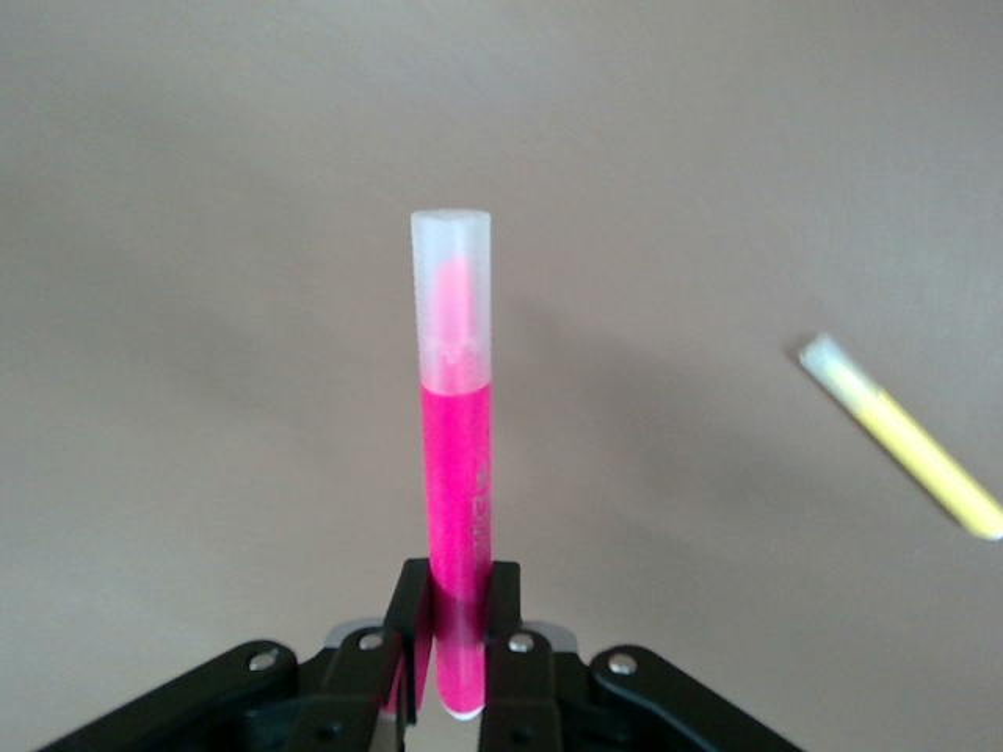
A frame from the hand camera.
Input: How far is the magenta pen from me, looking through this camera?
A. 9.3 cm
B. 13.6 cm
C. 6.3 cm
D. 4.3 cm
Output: B
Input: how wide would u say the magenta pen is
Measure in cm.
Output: 1.5 cm
